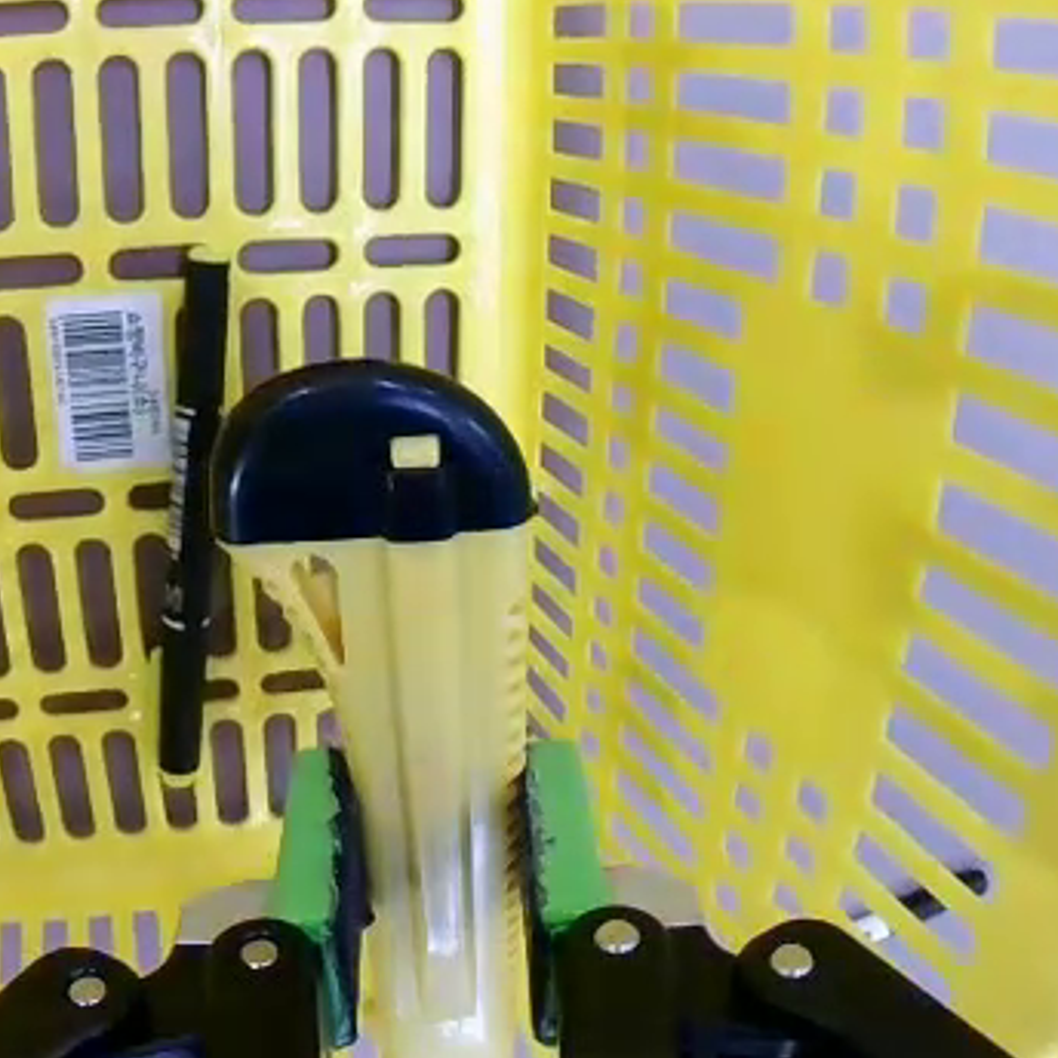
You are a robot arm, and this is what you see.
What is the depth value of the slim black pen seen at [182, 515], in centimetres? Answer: 25
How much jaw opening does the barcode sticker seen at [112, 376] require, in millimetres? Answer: 25
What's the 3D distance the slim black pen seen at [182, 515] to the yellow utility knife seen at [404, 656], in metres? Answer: 0.13
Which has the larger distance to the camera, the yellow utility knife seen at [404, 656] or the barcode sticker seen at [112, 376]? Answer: barcode sticker
